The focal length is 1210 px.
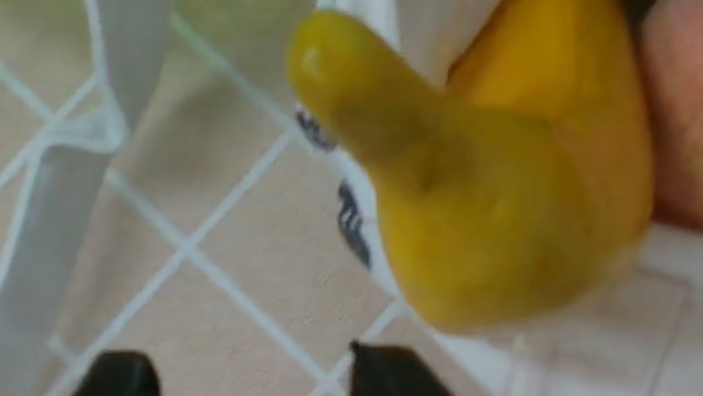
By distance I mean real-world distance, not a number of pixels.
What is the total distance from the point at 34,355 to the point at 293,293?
6.2 centimetres

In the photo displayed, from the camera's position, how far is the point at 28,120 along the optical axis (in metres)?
0.284

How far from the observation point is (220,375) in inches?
11.29

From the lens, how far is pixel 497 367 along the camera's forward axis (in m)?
0.254

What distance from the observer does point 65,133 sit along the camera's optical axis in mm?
279

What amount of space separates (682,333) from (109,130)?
0.128 metres

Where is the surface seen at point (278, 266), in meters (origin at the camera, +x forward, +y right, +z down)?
(0.290, -0.017, 0.016)

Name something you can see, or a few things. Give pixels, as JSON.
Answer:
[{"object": "banana", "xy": [506, 183]}]

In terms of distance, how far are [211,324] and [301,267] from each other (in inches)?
0.99

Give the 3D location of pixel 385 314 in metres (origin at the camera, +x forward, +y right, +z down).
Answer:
(0.292, 0.008, 0.027)

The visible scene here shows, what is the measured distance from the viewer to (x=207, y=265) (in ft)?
0.943

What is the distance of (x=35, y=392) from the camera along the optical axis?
0.280m

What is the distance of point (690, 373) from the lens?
0.238 meters

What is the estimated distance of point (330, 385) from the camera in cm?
29.0
